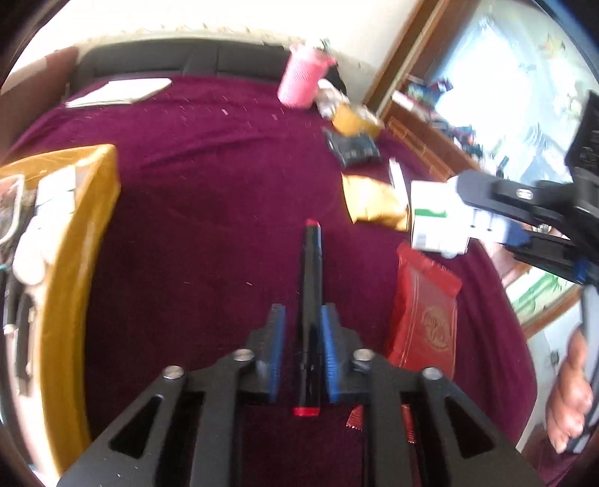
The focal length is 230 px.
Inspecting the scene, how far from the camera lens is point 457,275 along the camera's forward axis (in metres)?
0.250

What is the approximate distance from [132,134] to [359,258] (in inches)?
12.05

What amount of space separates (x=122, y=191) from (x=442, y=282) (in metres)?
0.309

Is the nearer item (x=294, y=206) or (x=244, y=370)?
(x=244, y=370)

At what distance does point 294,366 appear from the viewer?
123 millimetres

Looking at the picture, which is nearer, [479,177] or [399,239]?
[479,177]

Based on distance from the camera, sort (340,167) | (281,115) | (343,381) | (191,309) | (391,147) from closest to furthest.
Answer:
(343,381) < (191,309) < (340,167) < (281,115) < (391,147)

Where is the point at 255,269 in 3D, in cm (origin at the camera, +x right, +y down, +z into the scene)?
(-3.2, 1.1, 15.8)

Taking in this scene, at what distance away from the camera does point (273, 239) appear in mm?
181

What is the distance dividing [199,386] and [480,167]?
111.0 cm

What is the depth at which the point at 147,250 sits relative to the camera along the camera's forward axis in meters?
0.134

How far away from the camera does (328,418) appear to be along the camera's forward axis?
0.110m

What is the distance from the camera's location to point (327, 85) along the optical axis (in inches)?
18.01

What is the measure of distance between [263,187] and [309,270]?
0.104 m

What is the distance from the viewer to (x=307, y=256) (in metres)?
0.167

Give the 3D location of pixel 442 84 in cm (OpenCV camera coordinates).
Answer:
(75.3, -89.5, 79.4)

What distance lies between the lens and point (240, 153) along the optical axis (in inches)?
9.51
